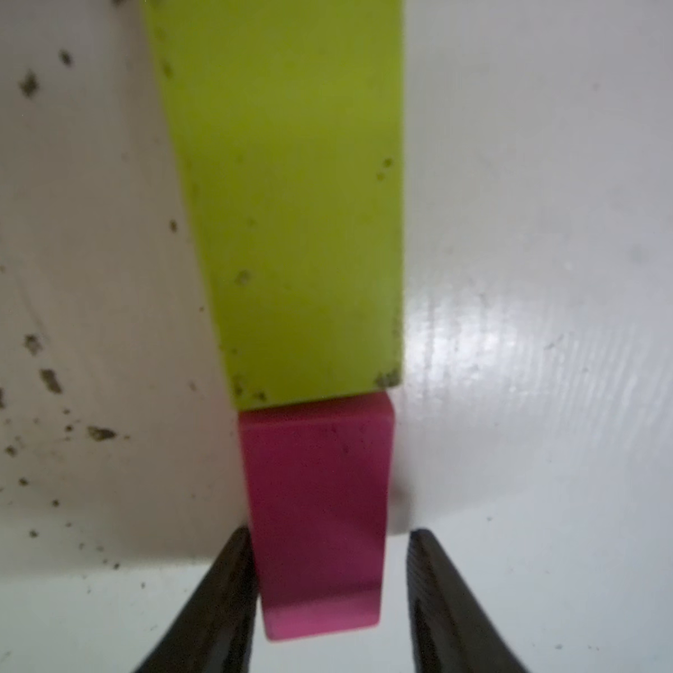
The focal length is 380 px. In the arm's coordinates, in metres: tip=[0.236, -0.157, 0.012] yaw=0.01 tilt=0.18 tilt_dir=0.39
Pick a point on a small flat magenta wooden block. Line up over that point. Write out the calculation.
Small flat magenta wooden block: at (317, 495)
Where the gripper would land: (335, 547)
Error right in the picture ~ -0.006 m
Error up in the picture ~ 0.029 m
Picture right, in the arm's axes = (cos(yaw), sin(yaw)) = (cos(0.01), sin(0.01)) = (1.000, 0.010)
Picture up, in the arm's axes = (-sin(yaw), cos(yaw)) = (-0.010, 1.000)
Move = error right * picture right + error up * picture up = -0.006 * (1.000, 0.010) + 0.029 * (-0.010, 1.000) = (-0.006, 0.029) m
New position = tip + move = (0.236, -0.157) + (-0.006, 0.029) = (0.230, -0.128) m
Distance to move = sqrt((-0.006)**2 + 0.029**2) = 0.030 m
Lined up to begin with (within 0.02 m)? 0.030 >= 0.02, so no
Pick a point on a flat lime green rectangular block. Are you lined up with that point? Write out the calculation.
Flat lime green rectangular block: at (287, 203)
Where the gripper would land: (335, 547)
Error right in the picture ~ -0.008 m
Error up in the picture ~ 0.079 m
Picture right, in the arm's axes = (cos(yaw), sin(yaw)) = (cos(0.01), sin(0.01)) = (1.000, 0.010)
Picture up, in the arm's axes = (-sin(yaw), cos(yaw)) = (-0.010, 1.000)
Move = error right * picture right + error up * picture up = -0.008 * (1.000, 0.010) + 0.079 * (-0.010, 1.000) = (-0.009, 0.079) m
New position = tip + move = (0.236, -0.157) + (-0.009, 0.079) = (0.227, -0.078) m
Distance to move = sqrt((-0.009)**2 + 0.079**2) = 0.080 m
Lined up (within 0.02 m)? 0.080 >= 0.02, so no
